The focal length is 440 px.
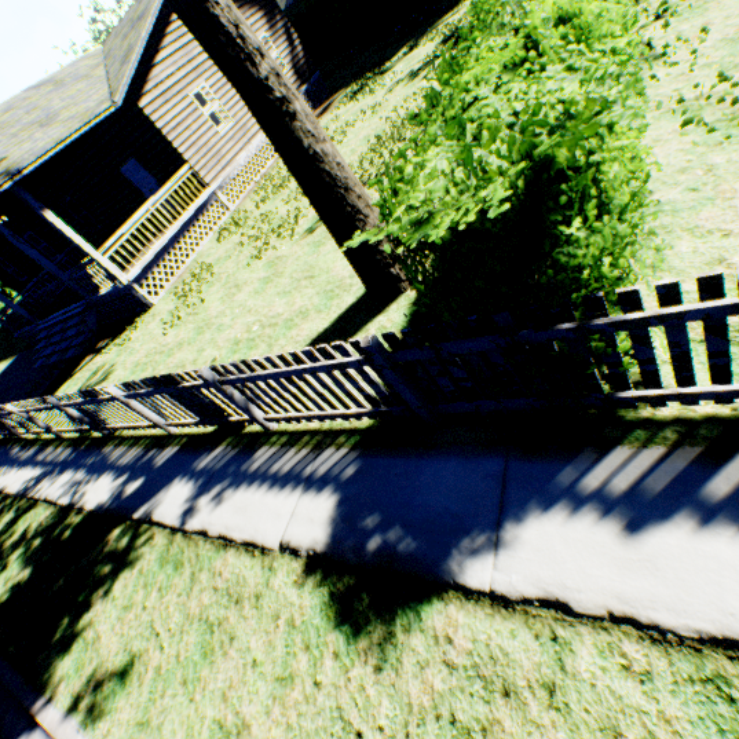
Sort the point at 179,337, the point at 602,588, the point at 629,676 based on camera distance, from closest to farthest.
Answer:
the point at 629,676
the point at 602,588
the point at 179,337

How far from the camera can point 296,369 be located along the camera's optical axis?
448 cm

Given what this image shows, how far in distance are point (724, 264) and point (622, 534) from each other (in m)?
2.64

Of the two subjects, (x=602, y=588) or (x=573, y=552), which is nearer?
(x=602, y=588)

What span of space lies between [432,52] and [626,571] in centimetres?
1733

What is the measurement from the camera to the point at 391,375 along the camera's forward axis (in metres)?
3.92

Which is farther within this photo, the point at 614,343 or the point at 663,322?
the point at 614,343

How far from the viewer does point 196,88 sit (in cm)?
1557

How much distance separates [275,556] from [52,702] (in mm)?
3039

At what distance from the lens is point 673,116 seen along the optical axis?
5.50m

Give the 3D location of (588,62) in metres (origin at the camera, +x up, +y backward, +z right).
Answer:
(1.73, -2.41, 1.23)

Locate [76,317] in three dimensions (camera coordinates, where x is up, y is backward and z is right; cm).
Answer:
(183, -1540, -1015)

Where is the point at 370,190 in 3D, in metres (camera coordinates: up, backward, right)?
(4.02, -9.79, 0.04)

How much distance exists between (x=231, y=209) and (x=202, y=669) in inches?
607

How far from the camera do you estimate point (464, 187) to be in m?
2.30

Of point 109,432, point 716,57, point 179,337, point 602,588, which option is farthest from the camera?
point 179,337

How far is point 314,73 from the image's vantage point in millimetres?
20894

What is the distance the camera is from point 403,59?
1707cm

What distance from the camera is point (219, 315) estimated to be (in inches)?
393

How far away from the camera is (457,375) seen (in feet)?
12.3

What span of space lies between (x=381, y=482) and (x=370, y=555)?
68 centimetres

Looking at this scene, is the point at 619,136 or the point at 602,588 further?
the point at 619,136

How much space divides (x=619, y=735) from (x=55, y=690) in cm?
566
